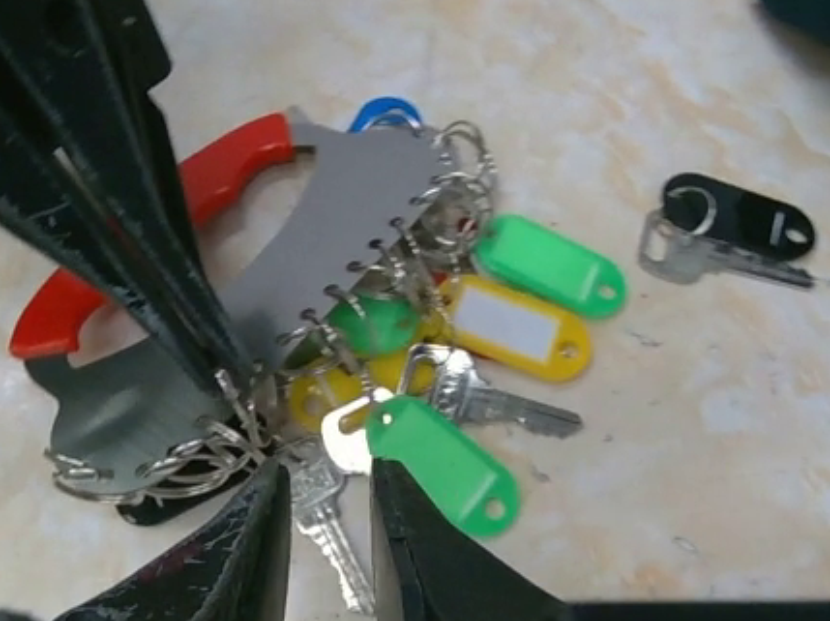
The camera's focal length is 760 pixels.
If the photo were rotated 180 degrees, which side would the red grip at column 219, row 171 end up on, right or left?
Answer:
right
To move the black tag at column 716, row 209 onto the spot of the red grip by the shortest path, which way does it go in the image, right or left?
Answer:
left
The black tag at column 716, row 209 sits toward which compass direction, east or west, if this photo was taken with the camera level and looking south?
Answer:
west
